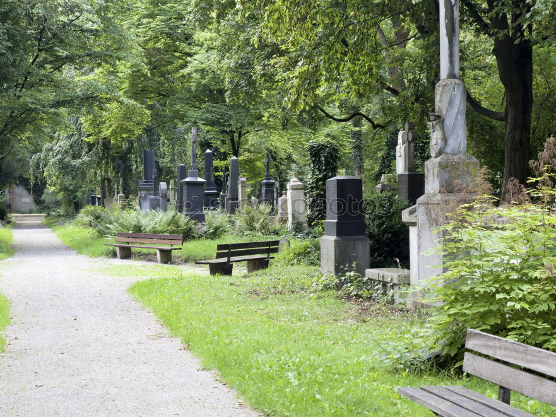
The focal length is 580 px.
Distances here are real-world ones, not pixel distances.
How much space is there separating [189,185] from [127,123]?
894 centimetres

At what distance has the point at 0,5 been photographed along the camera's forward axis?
18268mm

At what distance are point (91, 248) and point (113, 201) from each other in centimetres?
1762

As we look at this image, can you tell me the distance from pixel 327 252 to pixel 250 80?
7.87 m

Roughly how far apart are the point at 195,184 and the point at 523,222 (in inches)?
669

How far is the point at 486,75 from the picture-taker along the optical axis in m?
16.4

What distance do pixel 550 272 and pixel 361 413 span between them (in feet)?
5.27

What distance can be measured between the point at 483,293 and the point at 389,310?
3426 mm

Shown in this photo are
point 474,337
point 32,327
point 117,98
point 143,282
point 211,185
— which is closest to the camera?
point 474,337

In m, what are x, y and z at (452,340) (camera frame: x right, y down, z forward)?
(1.38, 1.04, 4.59)

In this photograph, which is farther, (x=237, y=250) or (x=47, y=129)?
(x=47, y=129)

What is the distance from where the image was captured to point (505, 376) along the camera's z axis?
126 inches

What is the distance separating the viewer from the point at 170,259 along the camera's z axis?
51.3 feet

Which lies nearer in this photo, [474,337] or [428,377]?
[474,337]

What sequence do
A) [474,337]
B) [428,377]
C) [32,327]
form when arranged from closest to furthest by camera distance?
[474,337], [428,377], [32,327]

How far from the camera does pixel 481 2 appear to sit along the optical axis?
1357cm

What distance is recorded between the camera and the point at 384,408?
4051mm

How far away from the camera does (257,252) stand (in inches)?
502

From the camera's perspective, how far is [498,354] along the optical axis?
3311mm

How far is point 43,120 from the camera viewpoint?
2143 cm

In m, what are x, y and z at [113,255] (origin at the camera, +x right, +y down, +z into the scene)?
(-4.95, 1.40, 17.54)

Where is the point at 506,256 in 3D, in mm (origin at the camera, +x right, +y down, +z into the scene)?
(1766, 371, 4476)
